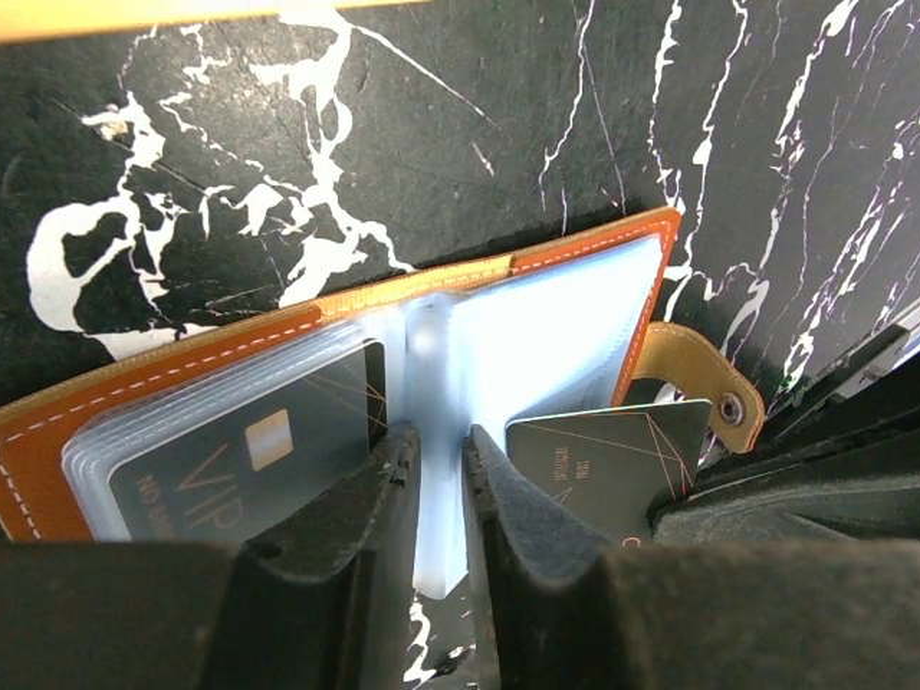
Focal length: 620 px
Q: How far would the fingers have to move in a straight line to touch the card holder @ (35, 446) in inches?
A: 3.2 inches
